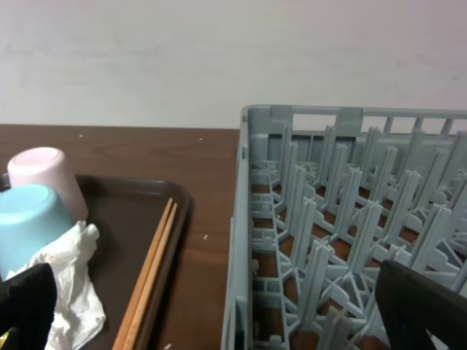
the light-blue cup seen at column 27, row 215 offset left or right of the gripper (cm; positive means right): -15.0
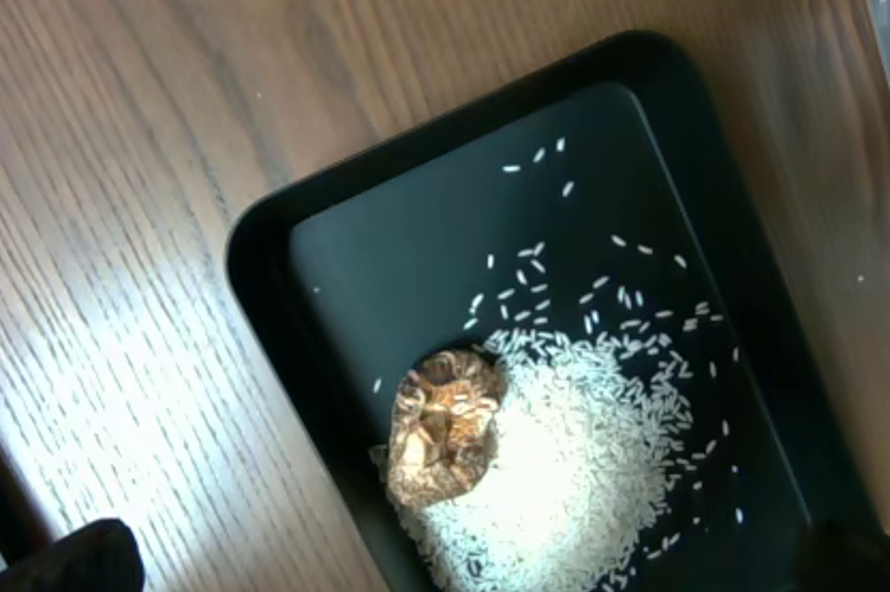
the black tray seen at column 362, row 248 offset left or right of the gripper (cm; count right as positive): -4.3
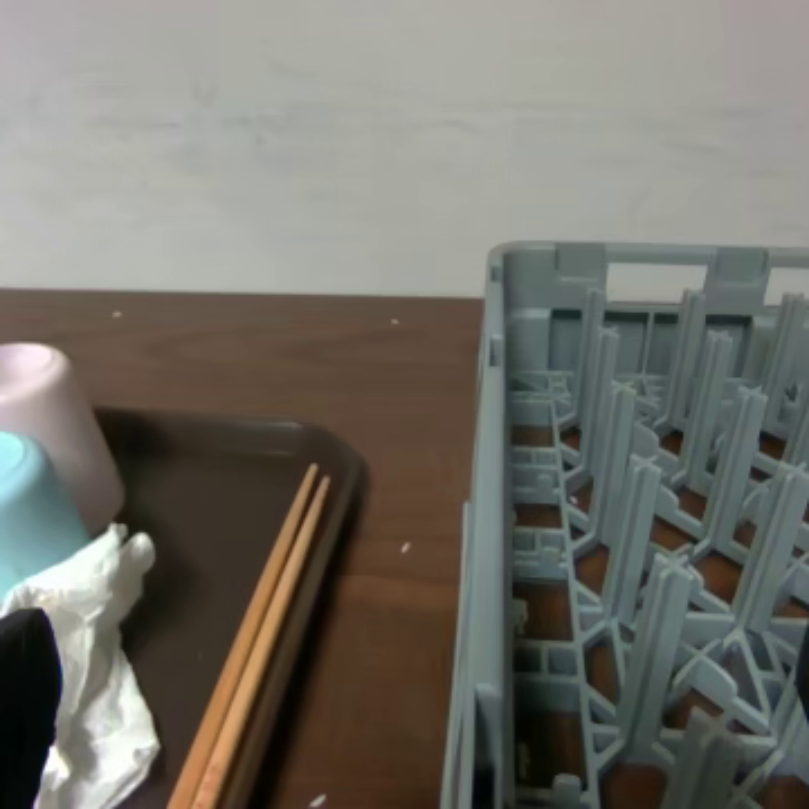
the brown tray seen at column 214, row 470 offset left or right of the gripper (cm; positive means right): -12.0
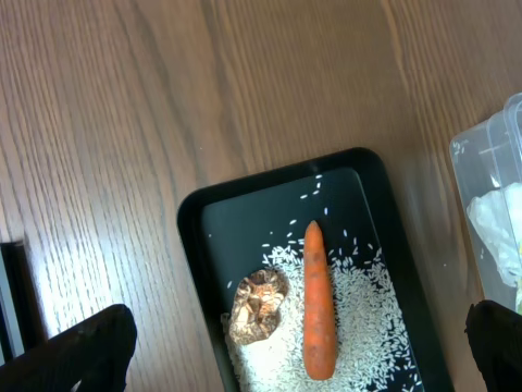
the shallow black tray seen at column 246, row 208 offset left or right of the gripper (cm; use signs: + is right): -5.1
